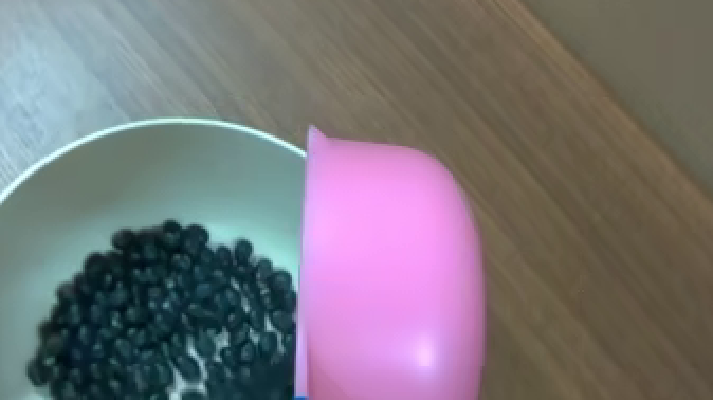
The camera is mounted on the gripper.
Can you see whether the spot at pixel x=650, y=41 or the spot at pixel x=199, y=187 is farther from the camera? the spot at pixel x=650, y=41
Report the depth value at the spot at pixel x=261, y=216. In mm, please. A rough figure will do. roughly 313 mm
Which is the more distant of the spot at pixel x=409, y=369 and the spot at pixel x=517, y=375? the spot at pixel x=517, y=375
Is the spot at pixel x=460, y=70 or the spot at pixel x=1, y=123 the nearer one? the spot at pixel x=1, y=123
